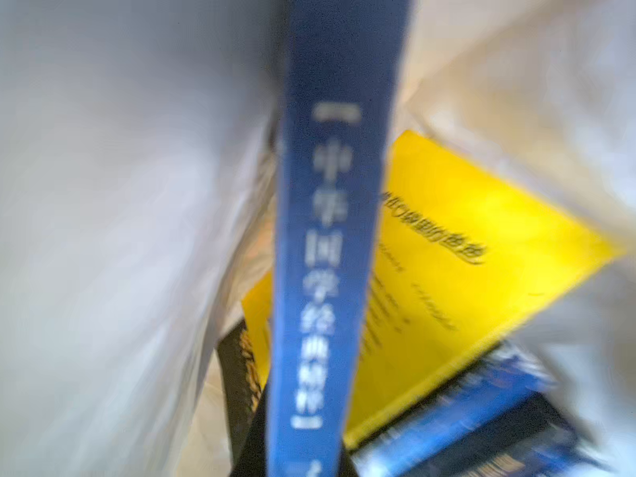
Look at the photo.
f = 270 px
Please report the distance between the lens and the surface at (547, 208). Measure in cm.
It's 15.2 centimeters away.
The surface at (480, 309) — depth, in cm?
I'd estimate 14.7 centimeters.
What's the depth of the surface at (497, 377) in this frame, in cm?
The depth is 14.8 centimeters.
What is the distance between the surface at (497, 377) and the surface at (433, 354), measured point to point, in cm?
About 3.2 centimeters apart.
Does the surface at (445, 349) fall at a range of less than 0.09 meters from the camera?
No
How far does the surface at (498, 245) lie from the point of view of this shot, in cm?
Roughly 15.5 centimeters from the viewpoint.
